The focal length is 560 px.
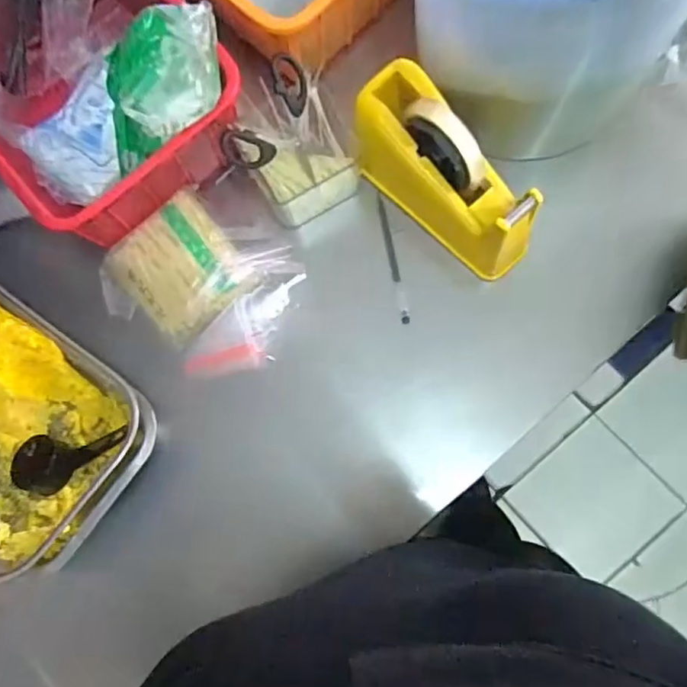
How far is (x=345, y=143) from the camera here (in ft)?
1.999

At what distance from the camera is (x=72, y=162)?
62.4cm

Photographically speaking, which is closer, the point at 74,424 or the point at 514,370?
the point at 74,424

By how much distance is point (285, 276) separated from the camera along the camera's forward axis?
0.591 meters

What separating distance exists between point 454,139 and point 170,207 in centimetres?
28.3

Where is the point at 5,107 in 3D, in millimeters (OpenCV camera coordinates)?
(-360, -244, 634)

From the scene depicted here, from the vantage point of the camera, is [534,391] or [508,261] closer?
[508,261]

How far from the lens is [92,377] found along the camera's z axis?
0.550m

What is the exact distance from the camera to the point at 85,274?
65.7 cm

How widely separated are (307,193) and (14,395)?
13.98 inches

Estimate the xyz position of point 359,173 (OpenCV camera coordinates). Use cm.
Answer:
(1.6, -16.7, 60.1)

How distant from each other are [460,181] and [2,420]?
501mm

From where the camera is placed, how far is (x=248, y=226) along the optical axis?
589 mm

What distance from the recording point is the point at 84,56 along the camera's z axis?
2.188ft

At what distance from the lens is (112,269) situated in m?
0.590

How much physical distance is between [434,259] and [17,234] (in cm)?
46.9

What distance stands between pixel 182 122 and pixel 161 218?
10.7cm

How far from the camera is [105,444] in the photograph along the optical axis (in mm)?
551

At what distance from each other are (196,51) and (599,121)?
402 mm

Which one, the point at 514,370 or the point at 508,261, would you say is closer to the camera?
the point at 508,261

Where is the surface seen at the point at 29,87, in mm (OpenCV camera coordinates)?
(-354, -281, 673)
